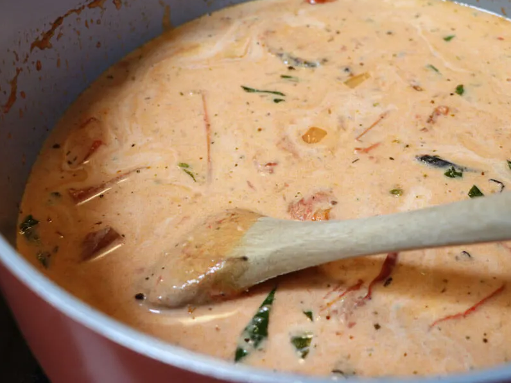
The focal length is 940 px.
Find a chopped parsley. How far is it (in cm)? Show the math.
Location: (255, 329)
Endpoints: (237, 362), (276, 287)
Apparent size = sqrt((276 - 237)^2 + (362 - 287)^2) = 85 px
True size ≈ 2.6 cm
Distance from the camera = focal length * true size / apparent size = 940 * 2.6 / 85 = 28.8 cm
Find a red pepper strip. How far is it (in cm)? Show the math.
Location: (207, 135)
Endpoints: (204, 93), (209, 181)
Apparent size = sqrt((209 - 204)^2 + (181 - 93)^2) = 88 px
True size ≈ 3.4 cm
Distance from the camera = focal length * true size / apparent size = 940 * 3.4 / 88 = 36.3 cm
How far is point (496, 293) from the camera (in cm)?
30.4
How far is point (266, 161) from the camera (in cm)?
34.1
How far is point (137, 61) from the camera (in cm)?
39.0
